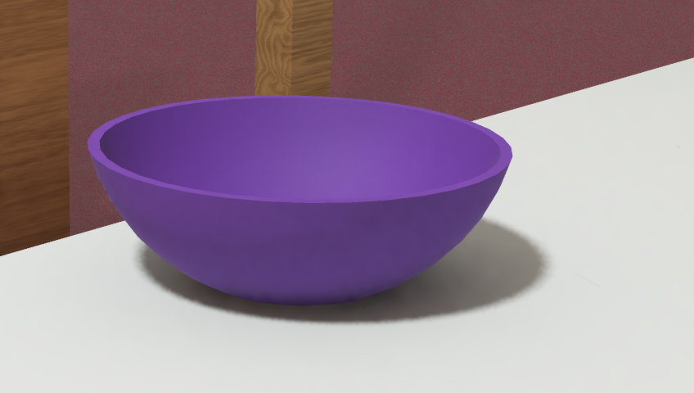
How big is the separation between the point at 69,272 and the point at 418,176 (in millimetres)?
98

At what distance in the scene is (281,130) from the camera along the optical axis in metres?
0.555

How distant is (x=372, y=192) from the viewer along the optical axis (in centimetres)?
54.6

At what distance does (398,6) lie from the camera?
16.303ft

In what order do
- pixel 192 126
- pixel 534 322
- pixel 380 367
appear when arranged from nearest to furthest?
pixel 380 367
pixel 534 322
pixel 192 126

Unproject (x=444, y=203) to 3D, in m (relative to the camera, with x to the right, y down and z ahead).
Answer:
(0.023, 0.002, 0.470)

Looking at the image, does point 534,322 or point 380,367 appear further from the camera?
point 534,322

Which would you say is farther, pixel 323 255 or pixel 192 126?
pixel 192 126

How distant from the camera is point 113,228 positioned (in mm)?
552

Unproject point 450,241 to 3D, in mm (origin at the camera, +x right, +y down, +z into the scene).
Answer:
(25, 11, 486)

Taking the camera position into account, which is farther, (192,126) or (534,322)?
(192,126)

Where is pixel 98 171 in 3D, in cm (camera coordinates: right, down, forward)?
(-6.1, -0.6, 49.0)

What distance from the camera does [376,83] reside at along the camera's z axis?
4.131 m

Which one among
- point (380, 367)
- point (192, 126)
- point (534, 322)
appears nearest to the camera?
point (380, 367)

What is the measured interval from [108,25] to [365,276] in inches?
165.75

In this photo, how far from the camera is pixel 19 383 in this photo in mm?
438

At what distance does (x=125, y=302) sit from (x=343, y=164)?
0.288 ft

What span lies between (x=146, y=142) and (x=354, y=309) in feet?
0.264

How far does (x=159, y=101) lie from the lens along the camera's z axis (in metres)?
3.911

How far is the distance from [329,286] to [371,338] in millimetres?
17

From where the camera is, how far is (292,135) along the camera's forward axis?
555 millimetres

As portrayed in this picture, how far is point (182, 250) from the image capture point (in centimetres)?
47.6
